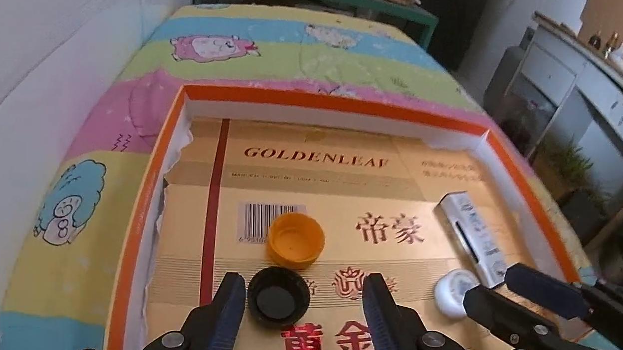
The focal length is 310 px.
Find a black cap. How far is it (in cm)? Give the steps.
Location: (277, 289)
Opposite edges: (278, 266), (278, 328)
Apparent size = 328 - 266 = 62 px
Actual size ≈ 3.0 cm
Depth = focal length * actual size / apparent size = 310 * 3.0 / 62 = 15.0 cm
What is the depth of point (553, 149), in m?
1.05
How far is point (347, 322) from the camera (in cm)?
15.2
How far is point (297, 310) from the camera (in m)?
0.14
